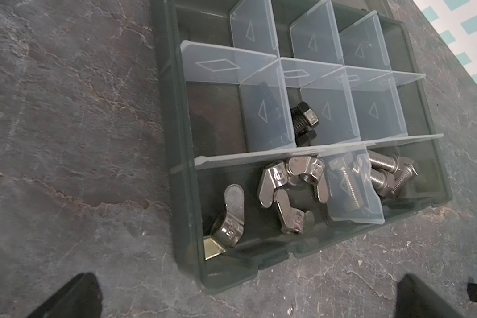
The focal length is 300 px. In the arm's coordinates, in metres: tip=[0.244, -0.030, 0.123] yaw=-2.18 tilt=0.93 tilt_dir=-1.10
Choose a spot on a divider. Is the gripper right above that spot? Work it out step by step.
Divider: at (266, 113)
Where the gripper would land: (139, 262)
Error right in the image: about 0.075 m
Error up in the image: about 0.096 m
Image right, in the arm's axes = (cos(yaw), sin(yaw)) = (cos(-2.18), sin(-2.18)) = (-0.572, -0.820)
Image up, in the arm's axes = (-sin(yaw), cos(yaw)) = (0.820, -0.572)
Move = error right * image right + error up * image up = 0.075 * (-0.572, -0.820) + 0.096 * (0.820, -0.572) = (0.036, -0.116) m
New position = tip + move = (0.244, -0.030) + (0.036, -0.116) = (0.280, -0.146) m
Distance to move = sqrt(0.036^2 + (-0.116)^2) = 0.121 m
Lined up (within 0.02 m)? 0.121 >= 0.02, so no
